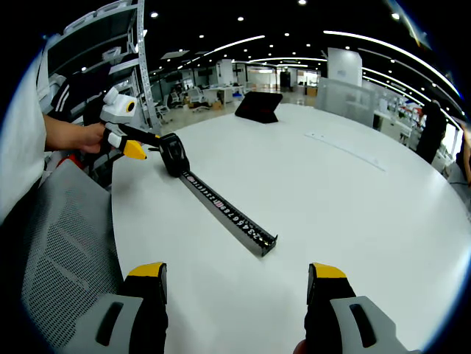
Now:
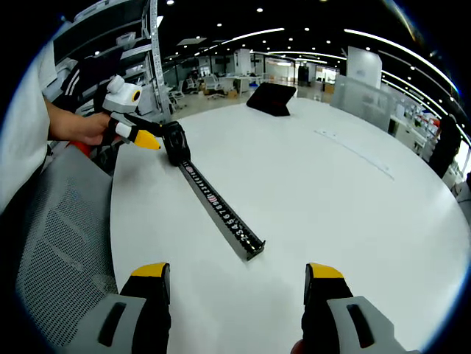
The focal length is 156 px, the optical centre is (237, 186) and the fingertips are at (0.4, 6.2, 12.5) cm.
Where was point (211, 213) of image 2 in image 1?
[219, 217]
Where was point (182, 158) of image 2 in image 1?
[181, 169]
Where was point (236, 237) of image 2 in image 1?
[249, 236]
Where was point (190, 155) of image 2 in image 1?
[189, 165]
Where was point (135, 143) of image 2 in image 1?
[126, 154]
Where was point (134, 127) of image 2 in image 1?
[124, 138]
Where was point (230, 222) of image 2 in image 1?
[240, 223]
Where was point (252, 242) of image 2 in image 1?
[264, 239]
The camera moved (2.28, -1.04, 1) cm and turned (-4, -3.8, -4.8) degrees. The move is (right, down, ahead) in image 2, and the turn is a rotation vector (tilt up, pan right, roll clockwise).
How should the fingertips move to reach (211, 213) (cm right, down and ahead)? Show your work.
Match in image 1: (219, 217)
Lens distortion: small
Without the rotation = (219, 217) rotated by (4, 3.8, 4.8) degrees = (228, 205)
Disparity in x = 228 - 211 = 17 px
Pixels from centre = 228 - 237 = -9 px
Depth = (focal length × move right - pixels from centre × move ahead) / disparity = (156 × 2.28 - (-9) × 1) / 17 = (355.68 - (-9)) / 17 = 364.68 / 17 = 21.5 cm
Right of the camera = (x - centre x) × depth / focal length = (211 - 237) × 21.5 / 156 = -3.6 cm
Down from the camera = (y - centre y) × depth / focal length = (213 - 186) × 21.5 / 156 = 3.7 cm
From the fingertips = (right, down, depth) - fingertips = (-3.6, 3.7, 21.5) - (0.4, 6.2, 12.5) = (-4.0, -2.5, 9.0) cm
Between the fingers? no
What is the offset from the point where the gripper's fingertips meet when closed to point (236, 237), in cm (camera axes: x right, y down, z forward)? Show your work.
Match in image 1: (249, 236)
Lens distortion: small
Without the rotation = (249, 236) rotated by (4, 3.8, 4.8) degrees = (255, 226)
Disparity in x = 255 - 236 = 19 px
Pixels from centre = 255 - 237 = 18 px
Depth = (focal length × move right - pixels from centre × move ahead) / disparity = (156 × 2.28 - 18 × 1) / 19 = (355.68 - 18) / 19 = 337.68 / 19 = 17.8 cm
Right of the camera ≈ -0.1 cm
Down from the camera ≈ 6.0 cm
From the fingertips = (right, down, depth) - fingertips = (-0.1, 6.0, 17.8) - (0.4, 6.2, 12.5) = (-0.5, -0.2, 5.3) cm
Between the fingers? no
